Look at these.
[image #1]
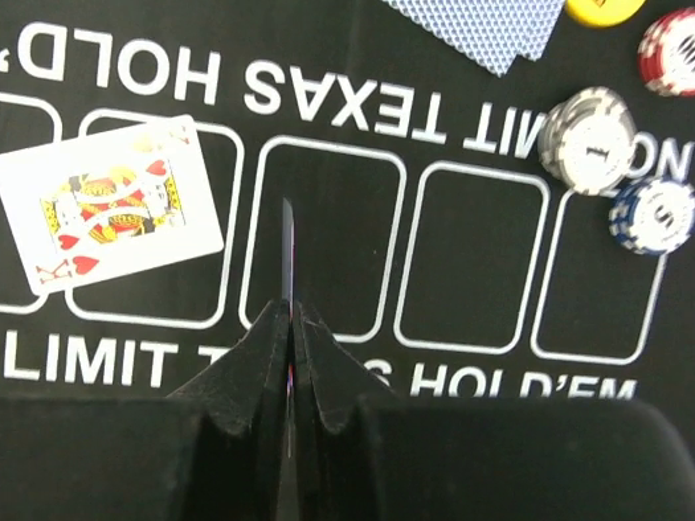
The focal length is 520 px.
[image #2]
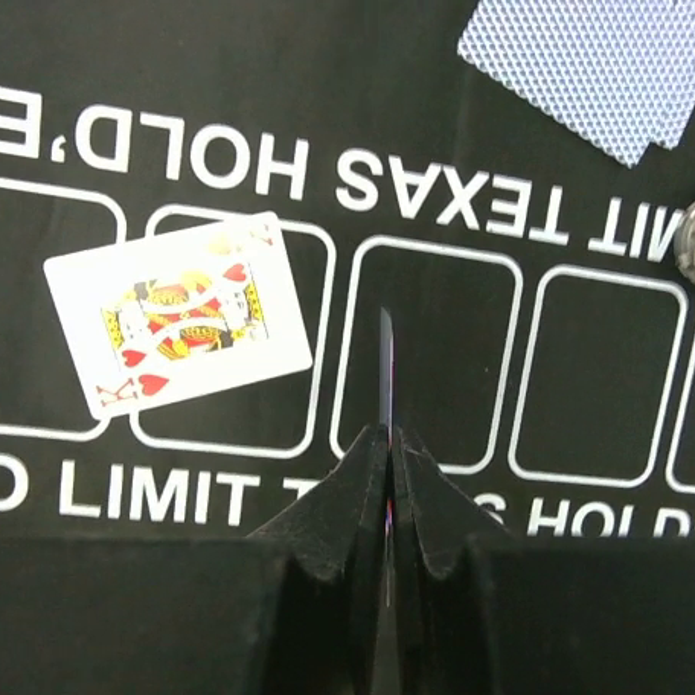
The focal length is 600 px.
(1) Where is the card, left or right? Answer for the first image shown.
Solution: left
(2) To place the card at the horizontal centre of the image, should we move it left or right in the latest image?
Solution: right
